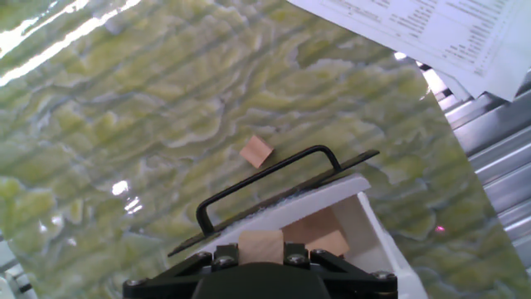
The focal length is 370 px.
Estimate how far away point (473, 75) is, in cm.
45.2
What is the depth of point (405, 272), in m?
0.295
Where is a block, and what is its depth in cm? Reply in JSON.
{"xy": [257, 150], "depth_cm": 45.7}
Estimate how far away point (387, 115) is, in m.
0.465
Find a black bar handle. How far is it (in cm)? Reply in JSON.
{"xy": [203, 220], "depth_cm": 33.8}
